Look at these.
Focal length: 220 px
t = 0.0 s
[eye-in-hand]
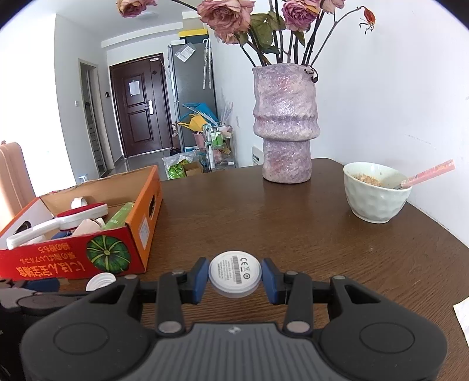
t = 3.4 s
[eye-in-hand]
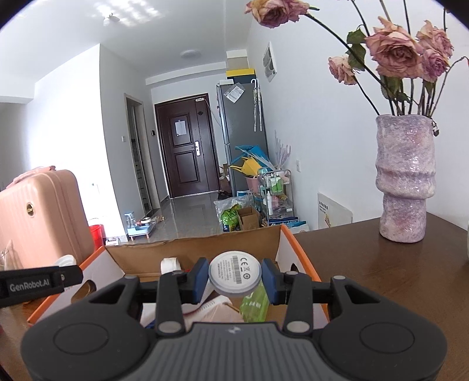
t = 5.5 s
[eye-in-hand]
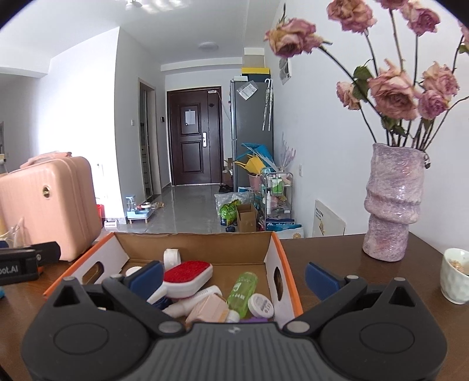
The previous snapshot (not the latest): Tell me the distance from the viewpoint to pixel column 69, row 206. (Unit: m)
0.36
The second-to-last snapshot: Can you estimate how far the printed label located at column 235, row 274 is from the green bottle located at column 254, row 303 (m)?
0.13
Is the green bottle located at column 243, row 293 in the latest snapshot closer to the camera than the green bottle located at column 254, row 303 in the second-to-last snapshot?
No.
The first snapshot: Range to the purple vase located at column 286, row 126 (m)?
0.37
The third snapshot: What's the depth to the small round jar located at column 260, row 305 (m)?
0.28
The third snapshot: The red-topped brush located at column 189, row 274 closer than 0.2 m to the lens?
No.
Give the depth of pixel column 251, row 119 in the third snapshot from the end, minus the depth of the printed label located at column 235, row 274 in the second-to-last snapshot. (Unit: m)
1.21
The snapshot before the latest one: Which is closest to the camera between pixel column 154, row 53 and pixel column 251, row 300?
pixel column 251, row 300
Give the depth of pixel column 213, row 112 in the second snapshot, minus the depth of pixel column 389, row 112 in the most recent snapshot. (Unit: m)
3.94
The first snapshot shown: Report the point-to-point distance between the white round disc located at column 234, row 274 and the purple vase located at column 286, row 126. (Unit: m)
0.32
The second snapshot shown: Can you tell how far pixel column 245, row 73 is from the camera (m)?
2.55
